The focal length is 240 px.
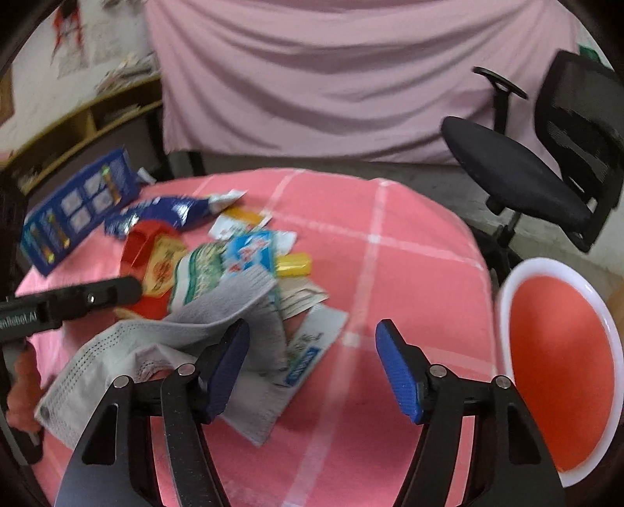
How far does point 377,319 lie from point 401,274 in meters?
0.05

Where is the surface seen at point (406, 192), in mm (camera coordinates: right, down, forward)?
(109, -75, 245)

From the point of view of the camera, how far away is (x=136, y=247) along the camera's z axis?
0.13 m

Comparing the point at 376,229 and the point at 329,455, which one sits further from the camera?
the point at 376,229

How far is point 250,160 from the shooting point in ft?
3.60

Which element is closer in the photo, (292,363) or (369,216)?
(292,363)

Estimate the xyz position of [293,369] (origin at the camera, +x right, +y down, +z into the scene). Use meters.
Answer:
(-0.008, 0.056, 0.115)

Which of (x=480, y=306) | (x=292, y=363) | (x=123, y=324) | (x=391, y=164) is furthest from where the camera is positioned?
(x=391, y=164)

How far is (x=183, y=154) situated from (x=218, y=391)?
1.44 metres

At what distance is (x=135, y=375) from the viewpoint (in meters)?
0.09

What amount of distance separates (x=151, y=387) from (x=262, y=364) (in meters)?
0.06

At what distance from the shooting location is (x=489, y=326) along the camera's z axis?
135 millimetres

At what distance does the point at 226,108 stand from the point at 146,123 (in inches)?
24.88

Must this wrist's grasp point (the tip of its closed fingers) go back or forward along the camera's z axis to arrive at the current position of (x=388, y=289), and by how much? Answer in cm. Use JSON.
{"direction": "forward", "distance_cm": 2.9}

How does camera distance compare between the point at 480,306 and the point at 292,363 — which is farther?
the point at 480,306

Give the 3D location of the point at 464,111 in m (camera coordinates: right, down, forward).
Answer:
(0.561, -0.537, 0.607)

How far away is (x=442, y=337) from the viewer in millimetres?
126

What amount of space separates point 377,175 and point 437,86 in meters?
0.49

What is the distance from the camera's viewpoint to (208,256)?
14.2 cm

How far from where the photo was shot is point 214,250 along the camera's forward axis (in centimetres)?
14.5

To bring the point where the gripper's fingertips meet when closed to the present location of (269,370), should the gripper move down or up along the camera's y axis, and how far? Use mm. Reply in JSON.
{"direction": "down", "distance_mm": 19}

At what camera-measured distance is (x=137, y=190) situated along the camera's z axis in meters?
0.25

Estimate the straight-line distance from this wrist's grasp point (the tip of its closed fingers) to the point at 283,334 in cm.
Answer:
2.0

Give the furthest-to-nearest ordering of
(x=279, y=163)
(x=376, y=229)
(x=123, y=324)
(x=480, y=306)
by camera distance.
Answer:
(x=279, y=163), (x=376, y=229), (x=480, y=306), (x=123, y=324)

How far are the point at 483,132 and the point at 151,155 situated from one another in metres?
1.61

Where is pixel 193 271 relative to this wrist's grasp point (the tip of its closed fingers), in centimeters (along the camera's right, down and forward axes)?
(-7.2, -3.0, 0.5)

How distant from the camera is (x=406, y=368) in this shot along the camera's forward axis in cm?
7.2
